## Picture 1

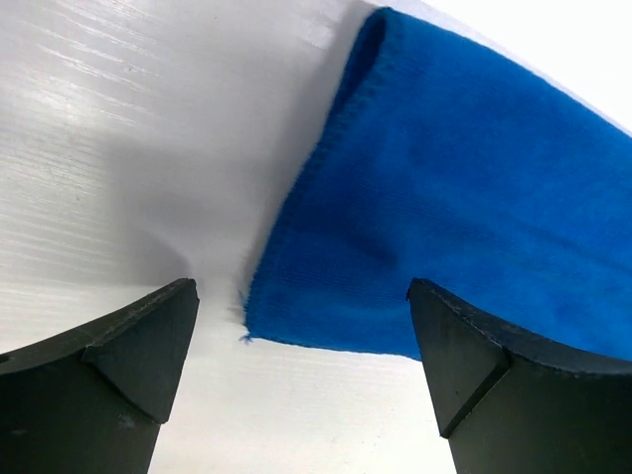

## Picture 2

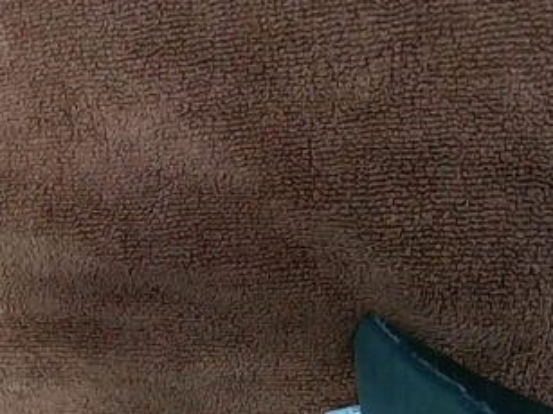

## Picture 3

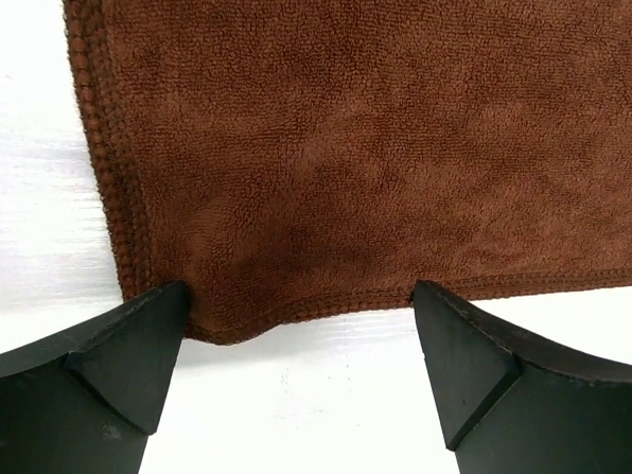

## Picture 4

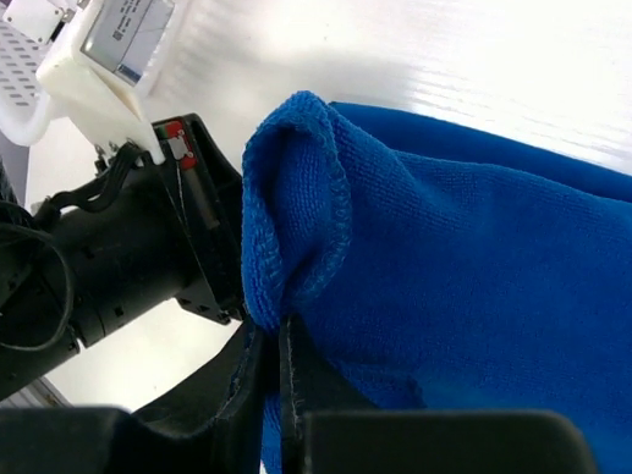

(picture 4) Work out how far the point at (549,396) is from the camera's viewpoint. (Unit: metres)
Approx. 0.180m

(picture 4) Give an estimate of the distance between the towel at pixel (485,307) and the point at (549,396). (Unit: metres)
Approx. 0.041m

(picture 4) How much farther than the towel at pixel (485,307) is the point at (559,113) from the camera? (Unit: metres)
Approx. 0.054m

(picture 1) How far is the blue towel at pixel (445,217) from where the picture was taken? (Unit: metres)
Approx. 0.159m

